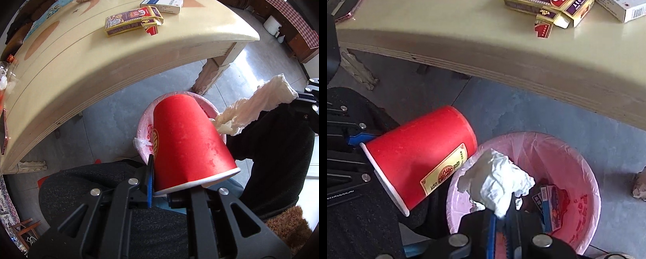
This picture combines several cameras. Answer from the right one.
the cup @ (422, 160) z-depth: 17.0 centimeters
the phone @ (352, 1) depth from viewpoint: 47.7 centimeters
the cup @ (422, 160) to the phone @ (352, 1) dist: 55.5 centimeters
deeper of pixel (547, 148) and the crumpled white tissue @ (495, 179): Pixel (547, 148)
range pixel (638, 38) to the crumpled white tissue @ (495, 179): 22.9 centimeters
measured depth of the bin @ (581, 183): 37.4 centimeters
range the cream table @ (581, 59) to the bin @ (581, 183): 23.3 centimeters
